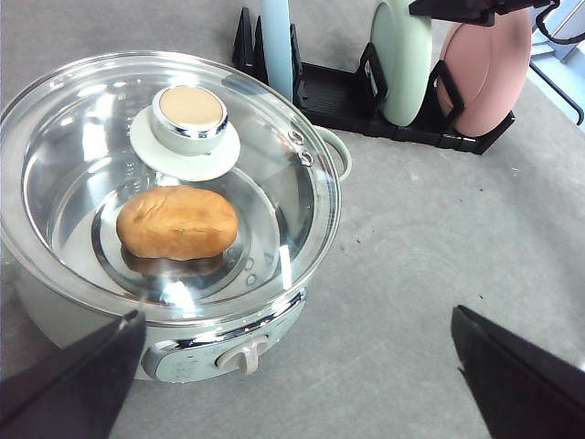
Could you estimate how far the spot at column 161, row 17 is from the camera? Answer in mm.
613 mm.

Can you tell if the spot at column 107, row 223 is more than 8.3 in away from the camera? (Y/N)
Y.

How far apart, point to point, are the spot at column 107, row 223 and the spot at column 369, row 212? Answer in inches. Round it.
12 in.

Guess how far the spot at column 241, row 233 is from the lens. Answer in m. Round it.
0.41 m.

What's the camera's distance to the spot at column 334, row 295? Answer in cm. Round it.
44 cm.

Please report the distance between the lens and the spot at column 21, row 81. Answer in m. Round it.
0.47 m.

